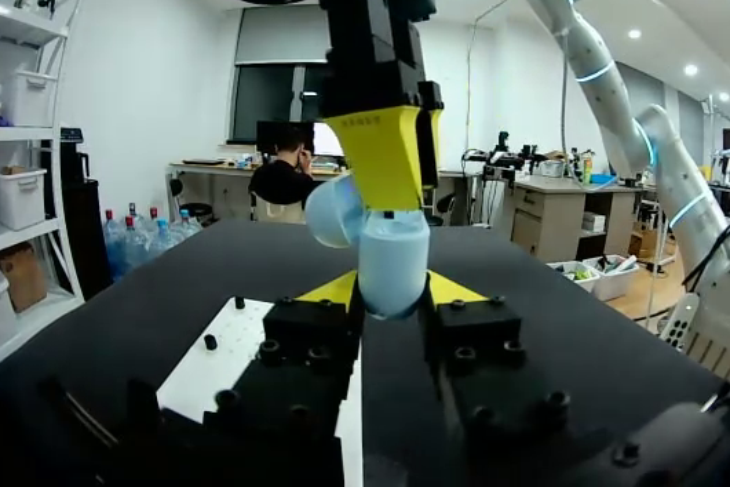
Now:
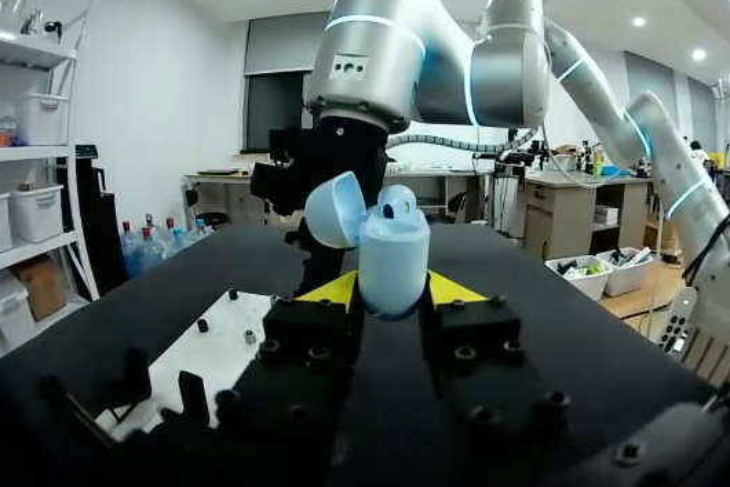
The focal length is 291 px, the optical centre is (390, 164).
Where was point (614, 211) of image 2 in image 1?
[602, 219]
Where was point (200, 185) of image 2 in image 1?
[185, 175]
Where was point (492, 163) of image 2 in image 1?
[481, 165]
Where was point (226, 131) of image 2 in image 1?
[213, 121]
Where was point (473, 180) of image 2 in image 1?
[460, 181]
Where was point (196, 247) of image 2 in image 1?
[188, 243]
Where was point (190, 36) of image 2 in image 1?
[183, 21]
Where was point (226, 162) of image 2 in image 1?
[212, 152]
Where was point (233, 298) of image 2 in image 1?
[239, 306]
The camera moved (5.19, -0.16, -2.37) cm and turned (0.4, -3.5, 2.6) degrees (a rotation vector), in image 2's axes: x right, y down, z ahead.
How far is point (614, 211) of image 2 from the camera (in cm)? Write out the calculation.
Same point in image 1: (602, 219)
Lens distortion: too large to triangulate
Depth by eye ≈ 156.4 cm
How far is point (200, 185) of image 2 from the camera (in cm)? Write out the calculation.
Same point in image 1: (185, 175)
Lens distortion: too large to triangulate
Depth by eye ≈ 258.5 cm
